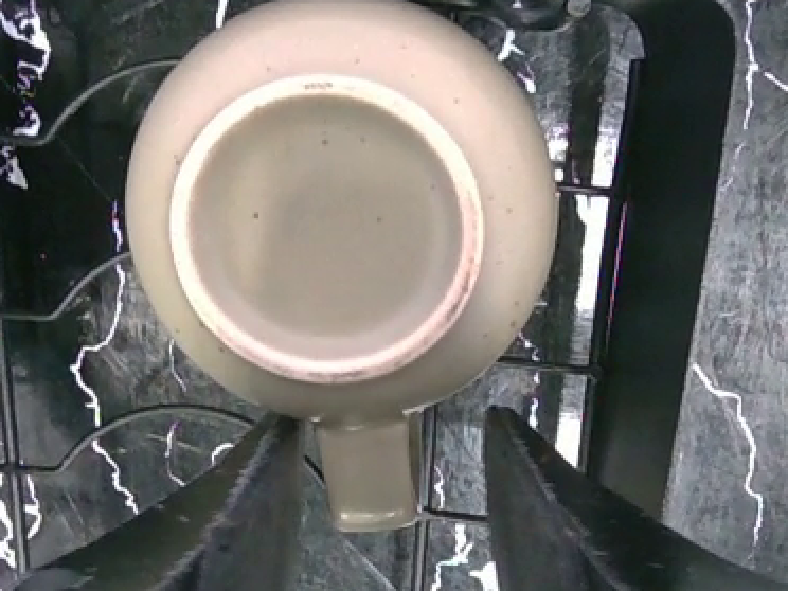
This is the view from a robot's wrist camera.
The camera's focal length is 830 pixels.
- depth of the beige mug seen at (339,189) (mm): 105
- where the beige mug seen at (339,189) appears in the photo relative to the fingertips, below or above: above
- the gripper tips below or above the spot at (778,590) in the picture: above
